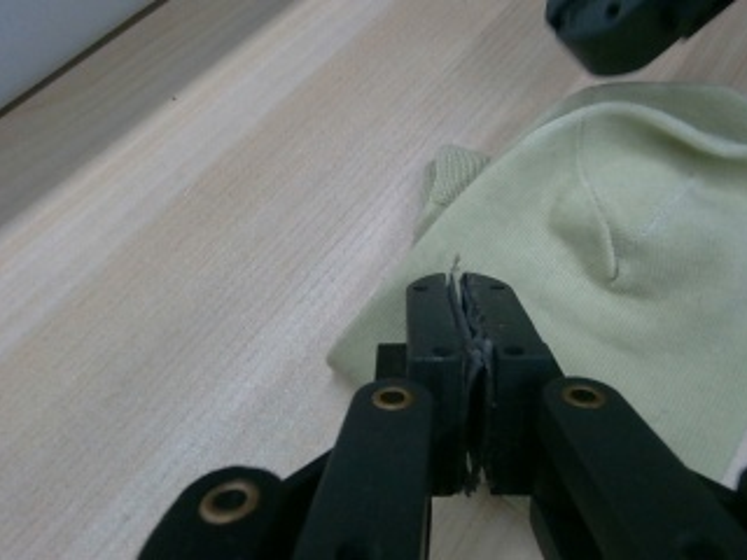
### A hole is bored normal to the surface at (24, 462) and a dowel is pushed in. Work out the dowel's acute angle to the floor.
90°

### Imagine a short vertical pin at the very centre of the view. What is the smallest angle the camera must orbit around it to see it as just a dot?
23°

